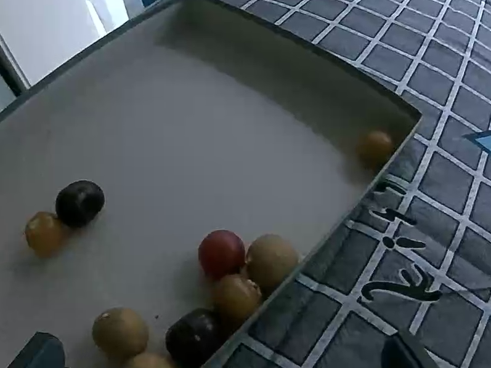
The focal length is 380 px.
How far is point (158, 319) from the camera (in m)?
0.186
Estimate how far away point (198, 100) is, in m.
0.246
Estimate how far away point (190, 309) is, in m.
0.187
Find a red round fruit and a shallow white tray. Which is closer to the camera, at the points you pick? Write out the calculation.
Red round fruit: pixel (222, 250), depth ≈ 17.8 cm
Shallow white tray: pixel (205, 120), depth ≈ 23.8 cm
Compare the depths: 17.8 < 23.8
Answer: red round fruit
